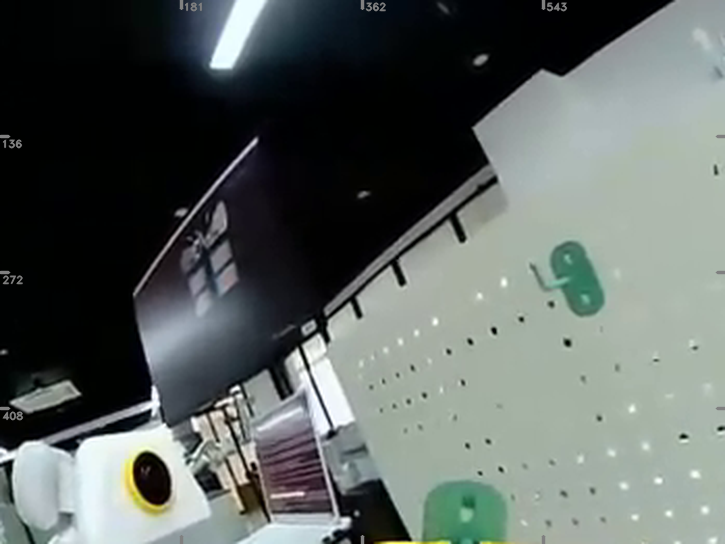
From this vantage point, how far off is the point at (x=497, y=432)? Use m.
~0.303 m
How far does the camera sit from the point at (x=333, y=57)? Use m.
~2.400 m
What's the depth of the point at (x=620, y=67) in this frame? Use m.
~2.213 m
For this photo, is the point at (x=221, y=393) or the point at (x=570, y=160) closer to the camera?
the point at (x=221, y=393)
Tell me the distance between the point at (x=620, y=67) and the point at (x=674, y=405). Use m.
~2.823 m
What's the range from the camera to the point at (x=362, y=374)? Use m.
~0.444 m
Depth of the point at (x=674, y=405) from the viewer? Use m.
~0.189 m
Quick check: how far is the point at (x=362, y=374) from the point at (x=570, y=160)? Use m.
~2.598 m
